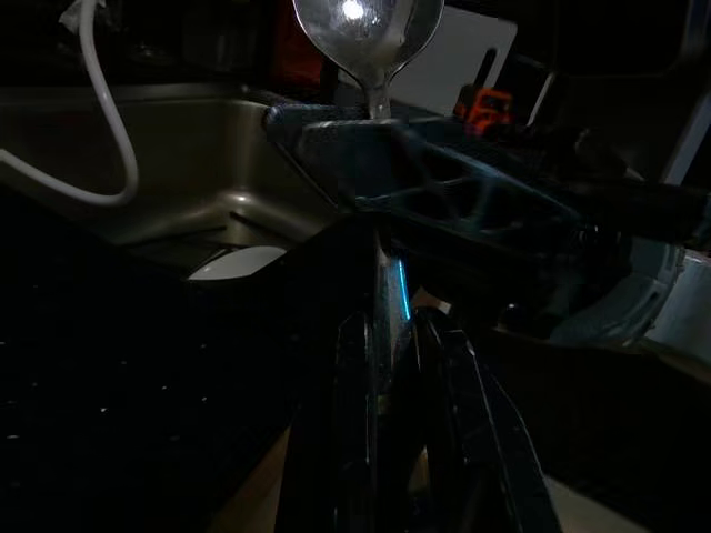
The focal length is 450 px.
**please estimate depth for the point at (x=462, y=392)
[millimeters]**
The point at (x=462, y=392) sits about 75 millimeters away.

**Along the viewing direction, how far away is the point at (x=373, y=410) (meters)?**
Estimated at 0.073 meters.

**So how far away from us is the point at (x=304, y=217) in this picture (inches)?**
Maybe 30.7 inches.

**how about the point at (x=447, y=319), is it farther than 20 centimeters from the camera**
no

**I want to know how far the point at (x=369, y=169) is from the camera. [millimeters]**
Maybe 102 millimeters.

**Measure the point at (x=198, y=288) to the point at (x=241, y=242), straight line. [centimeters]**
roughly 51.8 centimeters

